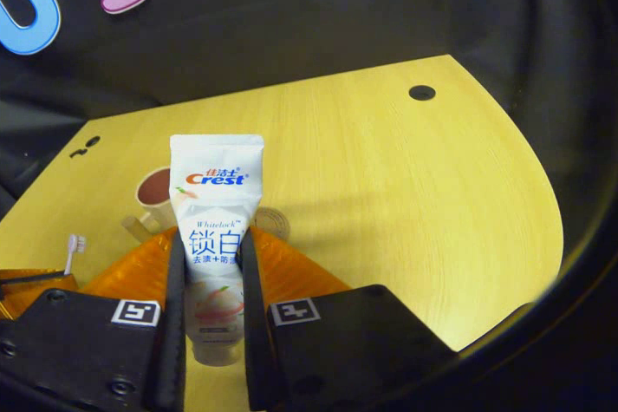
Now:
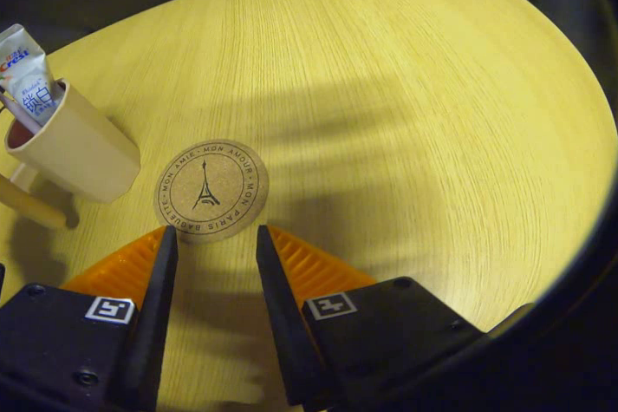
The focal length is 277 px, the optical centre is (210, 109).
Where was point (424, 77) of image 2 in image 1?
[388, 181]
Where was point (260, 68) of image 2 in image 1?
[292, 166]
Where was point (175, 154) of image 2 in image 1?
hidden
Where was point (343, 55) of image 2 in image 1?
[344, 162]
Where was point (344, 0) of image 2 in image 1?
[356, 117]
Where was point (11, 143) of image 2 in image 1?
[136, 197]
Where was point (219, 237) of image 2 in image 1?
hidden
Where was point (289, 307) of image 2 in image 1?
on the gripper
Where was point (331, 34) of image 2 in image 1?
[340, 146]
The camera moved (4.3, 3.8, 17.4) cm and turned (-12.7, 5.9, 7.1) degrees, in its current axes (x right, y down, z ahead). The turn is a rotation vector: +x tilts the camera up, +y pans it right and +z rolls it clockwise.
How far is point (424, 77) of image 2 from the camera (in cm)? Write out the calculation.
Same point in image 1: (388, 181)
Lens distortion: too large to triangulate
Depth: about 17.6 cm
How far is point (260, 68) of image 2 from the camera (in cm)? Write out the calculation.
Same point in image 1: (292, 166)
Lens distortion: too large to triangulate
Depth: about 26.6 cm
